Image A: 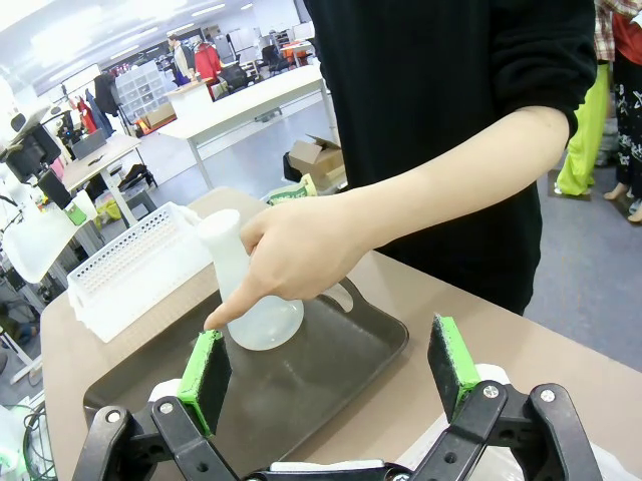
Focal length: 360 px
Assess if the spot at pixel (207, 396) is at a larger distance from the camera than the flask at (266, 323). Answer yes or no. No.
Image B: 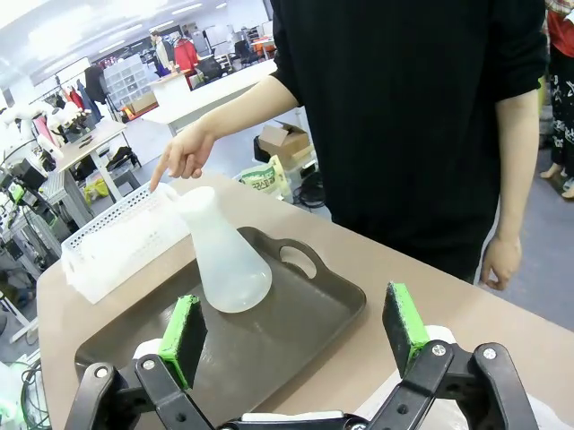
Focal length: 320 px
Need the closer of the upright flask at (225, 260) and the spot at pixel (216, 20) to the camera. The upright flask at (225, 260).
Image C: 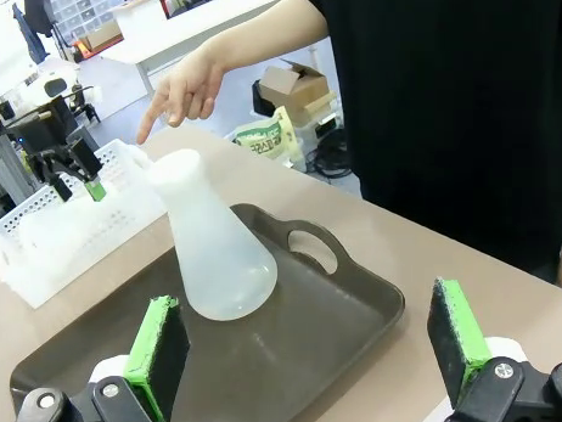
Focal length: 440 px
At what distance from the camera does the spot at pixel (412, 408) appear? 326 mm.
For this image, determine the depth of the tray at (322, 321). 417 mm.
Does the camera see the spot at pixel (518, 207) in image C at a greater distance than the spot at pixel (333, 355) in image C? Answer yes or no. Yes.
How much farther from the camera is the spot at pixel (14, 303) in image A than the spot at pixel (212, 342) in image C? 1707 mm.
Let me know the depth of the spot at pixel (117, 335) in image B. 456 mm.
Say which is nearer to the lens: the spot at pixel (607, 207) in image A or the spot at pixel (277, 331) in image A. The spot at pixel (277, 331) in image A.
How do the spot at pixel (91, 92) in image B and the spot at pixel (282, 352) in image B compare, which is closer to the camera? The spot at pixel (282, 352) in image B.
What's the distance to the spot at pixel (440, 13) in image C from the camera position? 359 mm.
